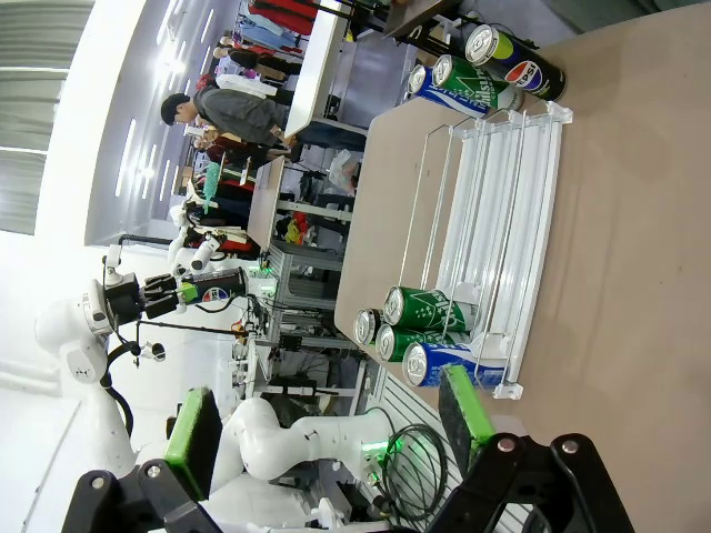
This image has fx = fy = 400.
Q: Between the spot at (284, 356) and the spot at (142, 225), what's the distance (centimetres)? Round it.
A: My estimate is 307 cm.
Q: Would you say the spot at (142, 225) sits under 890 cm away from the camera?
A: Yes
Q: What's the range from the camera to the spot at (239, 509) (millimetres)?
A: Depth: 2787 mm.
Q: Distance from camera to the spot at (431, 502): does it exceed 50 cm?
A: Yes
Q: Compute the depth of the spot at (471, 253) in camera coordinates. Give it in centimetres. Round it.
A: 60 cm, roughly.
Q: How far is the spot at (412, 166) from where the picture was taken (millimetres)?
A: Close to 824 mm.
